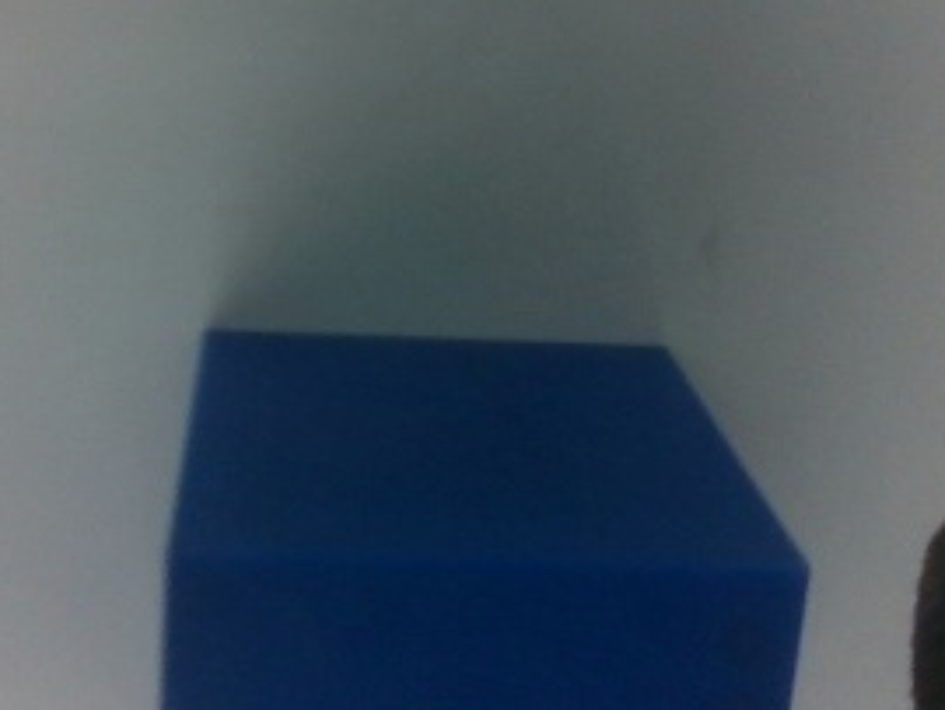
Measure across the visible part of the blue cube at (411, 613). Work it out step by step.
Real size: about 5.4 cm
Endpoints: (169, 605), (798, 626)
Apparent size = sqrt((798 - 169)^2 + (626 - 605)^2) = 629 px
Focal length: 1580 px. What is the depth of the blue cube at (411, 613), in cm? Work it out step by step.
Depth = focal length * real size / apparent size = 1580 * 5.4 / 629 = 13.6 cm
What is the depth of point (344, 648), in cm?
13.1
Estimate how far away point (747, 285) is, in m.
0.17
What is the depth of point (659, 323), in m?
0.17
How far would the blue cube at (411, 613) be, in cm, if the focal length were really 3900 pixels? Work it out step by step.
Depth = focal length * real size / apparent size = 3900 * 5.4 / 629 = 33.5 cm
